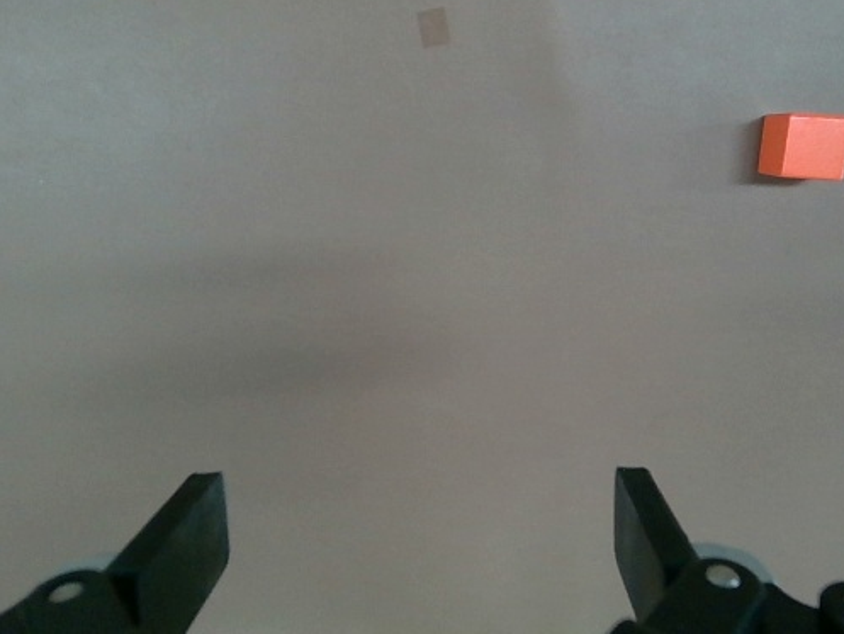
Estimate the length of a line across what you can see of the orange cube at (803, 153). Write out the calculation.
Physical span ~ 5.1 cm
Opposite edges: (802, 178), (806, 112)
Apparent span = sqrt((806 - 802)**2 + (178 - 112)**2) = 66 px
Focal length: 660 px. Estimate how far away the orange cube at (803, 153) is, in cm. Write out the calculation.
Depth = focal length * physical span / apparent span = 660 * 5.1 / 66 = 51.0 cm
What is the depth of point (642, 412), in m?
0.590
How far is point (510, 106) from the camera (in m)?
0.552
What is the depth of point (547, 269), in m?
0.573
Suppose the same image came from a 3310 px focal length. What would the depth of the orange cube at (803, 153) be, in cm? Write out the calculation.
Depth = focal length * physical span / apparent span = 3310 * 5.1 / 66 = 255.8 cm
